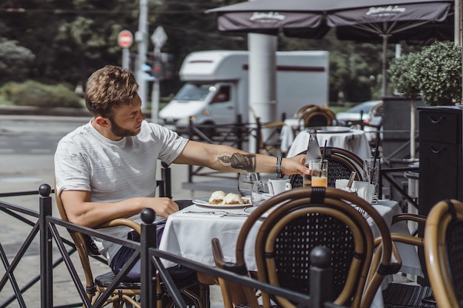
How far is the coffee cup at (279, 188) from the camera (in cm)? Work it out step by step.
Edge pixels: (268, 187), (291, 187)
Real size: about 11.0 cm
Size in pixels = 291 - 268 = 23 px
Focal length: about 810 px
Distance = focal length * real size / size in pixels = 810 * 11.0 / 23 = 387.4 cm
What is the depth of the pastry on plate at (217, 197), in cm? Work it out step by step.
Edge pixels: (210, 196), (224, 196)
Real size: about 7.1 cm
Size in pixels = 224 - 210 = 14 px
Distance = focal length * real size / size in pixels = 810 * 7.1 / 14 = 410.8 cm
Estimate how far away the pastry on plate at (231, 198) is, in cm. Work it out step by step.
Edge pixels: (222, 201), (243, 201)
Real size: about 10.0 cm
Size in pixels = 243 - 222 = 21 px
Distance = focal length * real size / size in pixels = 810 * 10.0 / 21 = 385.7 cm
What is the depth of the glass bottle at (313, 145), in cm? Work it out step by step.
Edge pixels: (314, 129), (313, 161)
Real size: about 15.7 cm
Size in pixels = sqrt((314 - 313)^2 + (161 - 129)^2) = 32 px
Distance = focal length * real size / size in pixels = 810 * 15.7 / 32 = 397.4 cm
